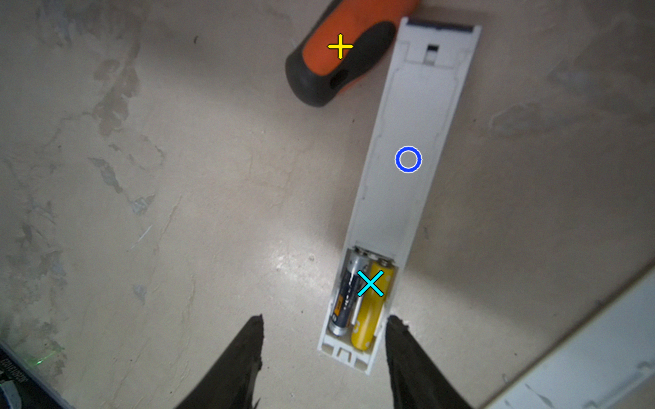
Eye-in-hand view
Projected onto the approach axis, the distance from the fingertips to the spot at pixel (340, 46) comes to 4.9 centimeters.
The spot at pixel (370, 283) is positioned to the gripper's right.
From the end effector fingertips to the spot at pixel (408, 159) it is 7.6 centimeters.
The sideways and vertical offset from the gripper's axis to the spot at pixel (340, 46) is 0.8 centimeters to the right and 9.8 centimeters up.
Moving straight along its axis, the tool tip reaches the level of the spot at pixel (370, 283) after 2.0 centimeters.
